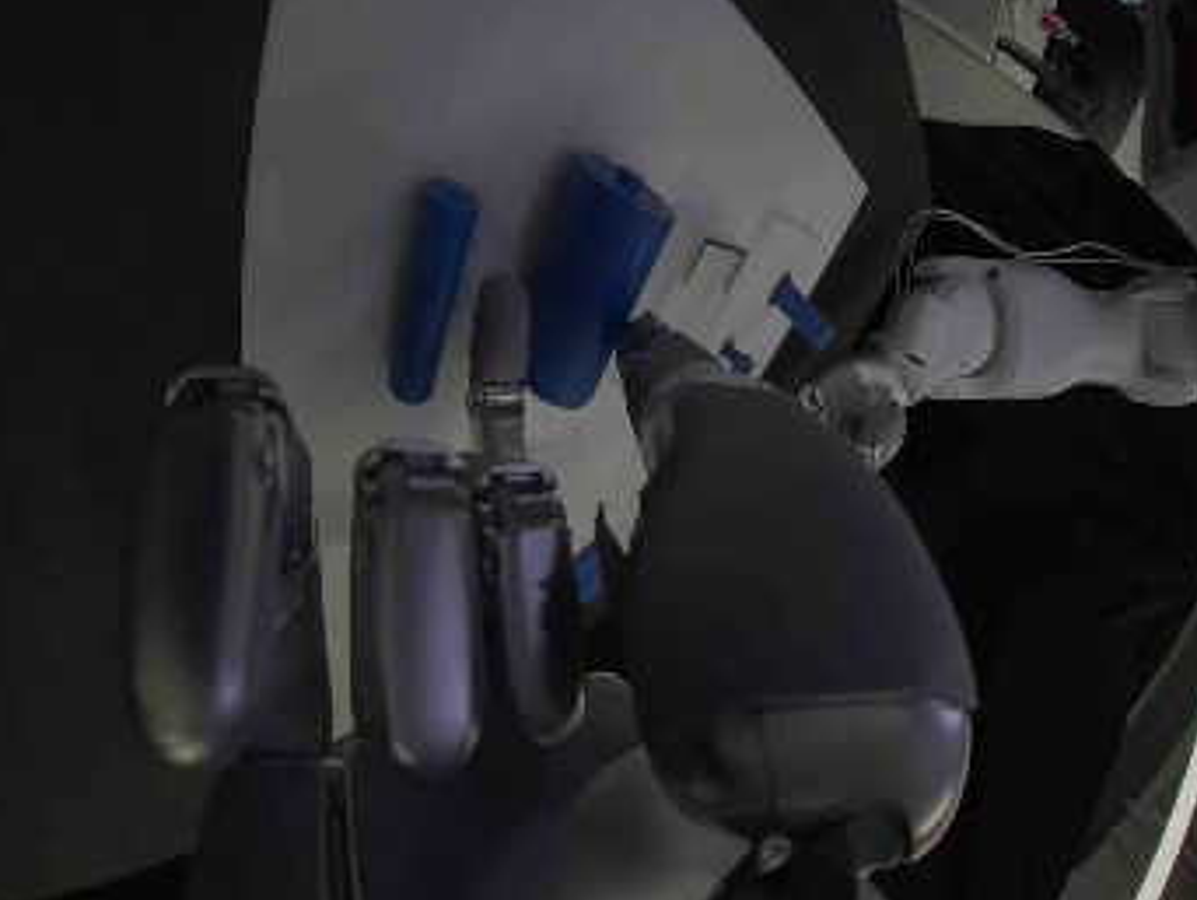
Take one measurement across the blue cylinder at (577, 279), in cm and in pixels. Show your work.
Actual size ≈ 2.9 cm
Opposite edges: (538, 262), (630, 304)
Size in pixels = √((630 − 538)² + (304 − 262)²) = 101 px
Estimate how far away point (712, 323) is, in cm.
24.9
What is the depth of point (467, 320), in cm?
14.3
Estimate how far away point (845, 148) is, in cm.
25.1
